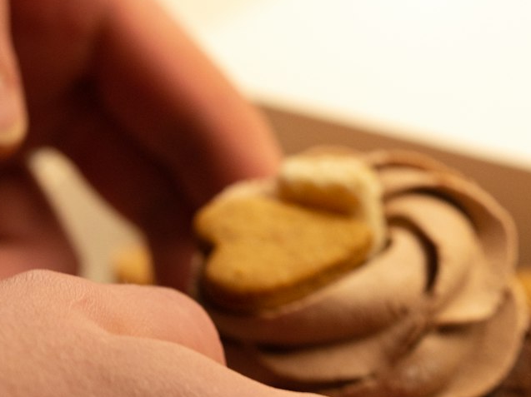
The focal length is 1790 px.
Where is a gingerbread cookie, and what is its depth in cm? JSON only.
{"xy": [288, 230], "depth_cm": 31.6}
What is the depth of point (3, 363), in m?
0.24
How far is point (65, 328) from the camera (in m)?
0.25
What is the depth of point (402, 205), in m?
0.33
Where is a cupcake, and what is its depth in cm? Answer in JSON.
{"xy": [375, 291], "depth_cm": 31.4}
